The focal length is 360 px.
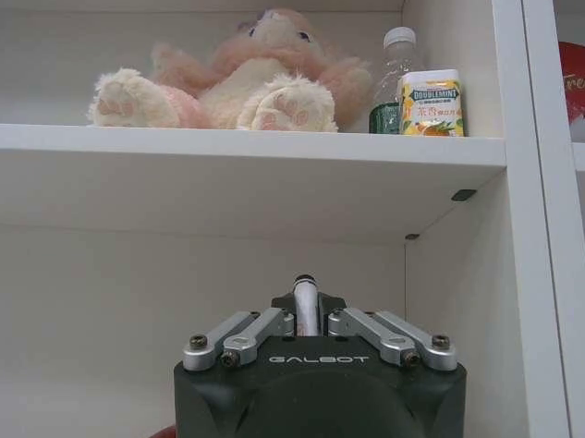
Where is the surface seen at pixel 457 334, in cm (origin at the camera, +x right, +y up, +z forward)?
(12.1, -8.6, 26.5)

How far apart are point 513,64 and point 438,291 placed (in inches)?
7.10

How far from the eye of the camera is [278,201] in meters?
0.297

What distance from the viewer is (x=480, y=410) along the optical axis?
0.223 metres

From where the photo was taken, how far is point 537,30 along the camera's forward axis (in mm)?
229

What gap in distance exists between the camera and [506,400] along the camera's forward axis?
19.4cm

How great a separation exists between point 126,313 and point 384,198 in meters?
0.338

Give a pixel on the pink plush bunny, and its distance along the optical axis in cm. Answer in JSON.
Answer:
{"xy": [239, 75], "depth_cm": 37.4}

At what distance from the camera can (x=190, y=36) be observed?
0.531m

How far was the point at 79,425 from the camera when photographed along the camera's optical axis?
40.0 centimetres

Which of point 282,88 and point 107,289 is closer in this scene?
point 282,88

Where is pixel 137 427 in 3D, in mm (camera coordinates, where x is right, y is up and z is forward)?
(-174, -233, 397)

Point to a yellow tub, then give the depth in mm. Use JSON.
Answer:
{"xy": [431, 103], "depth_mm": 269}

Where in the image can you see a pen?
(304, 307)

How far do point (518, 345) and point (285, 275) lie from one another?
0.909 feet

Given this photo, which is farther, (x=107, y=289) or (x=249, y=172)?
(x=107, y=289)

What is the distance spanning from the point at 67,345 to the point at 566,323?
48.4cm

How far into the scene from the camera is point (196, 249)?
44.6 centimetres

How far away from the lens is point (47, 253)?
455mm

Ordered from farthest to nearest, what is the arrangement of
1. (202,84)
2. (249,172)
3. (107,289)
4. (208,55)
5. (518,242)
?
(208,55)
(107,289)
(202,84)
(249,172)
(518,242)
